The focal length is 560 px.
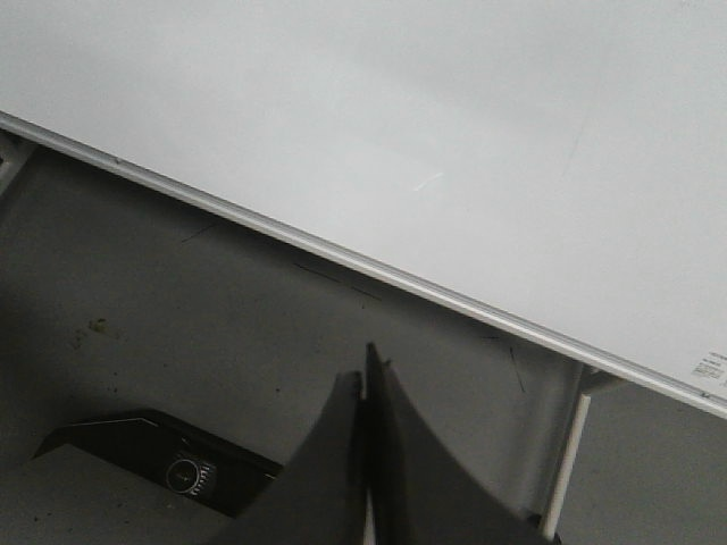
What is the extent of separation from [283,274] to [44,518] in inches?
25.15

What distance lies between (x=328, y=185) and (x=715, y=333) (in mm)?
305

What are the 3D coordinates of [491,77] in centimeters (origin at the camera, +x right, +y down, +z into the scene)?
(8.4, -11.6, 35.9)

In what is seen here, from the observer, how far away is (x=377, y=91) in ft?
1.27

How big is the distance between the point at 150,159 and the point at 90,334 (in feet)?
2.59

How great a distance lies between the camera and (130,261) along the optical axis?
120.3cm

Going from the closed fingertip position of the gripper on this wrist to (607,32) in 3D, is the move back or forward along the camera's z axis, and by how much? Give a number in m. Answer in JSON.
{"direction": "forward", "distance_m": 0.207}

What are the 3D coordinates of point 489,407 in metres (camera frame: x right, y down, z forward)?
(0.254, 0.290, 1.104)

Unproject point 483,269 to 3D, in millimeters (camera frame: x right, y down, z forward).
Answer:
(97, 8, 440)

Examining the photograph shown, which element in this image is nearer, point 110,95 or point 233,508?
point 110,95

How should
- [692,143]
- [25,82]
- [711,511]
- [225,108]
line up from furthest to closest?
[711,511]
[25,82]
[225,108]
[692,143]

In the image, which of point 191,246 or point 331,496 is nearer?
point 331,496

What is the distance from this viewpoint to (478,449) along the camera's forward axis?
3.538ft

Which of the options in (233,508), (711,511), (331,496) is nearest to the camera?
(331,496)

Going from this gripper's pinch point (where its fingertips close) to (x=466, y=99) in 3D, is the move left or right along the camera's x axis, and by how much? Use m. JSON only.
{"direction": "right", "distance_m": 0.067}

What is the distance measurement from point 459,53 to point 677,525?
1017mm

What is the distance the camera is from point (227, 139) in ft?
1.48

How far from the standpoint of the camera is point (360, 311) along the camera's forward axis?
1.16 metres

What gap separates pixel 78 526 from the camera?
661mm

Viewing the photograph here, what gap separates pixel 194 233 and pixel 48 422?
1.514 ft

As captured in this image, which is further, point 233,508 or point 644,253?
point 233,508

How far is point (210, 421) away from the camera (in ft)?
3.58

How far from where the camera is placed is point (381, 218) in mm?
445

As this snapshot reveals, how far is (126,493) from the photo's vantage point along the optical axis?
0.79 m

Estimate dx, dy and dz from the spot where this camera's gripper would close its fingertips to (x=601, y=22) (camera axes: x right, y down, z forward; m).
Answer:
(0.135, -0.167, 0.205)

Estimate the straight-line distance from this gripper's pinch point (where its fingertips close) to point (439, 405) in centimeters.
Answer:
103.1

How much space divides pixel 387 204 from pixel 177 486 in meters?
0.65
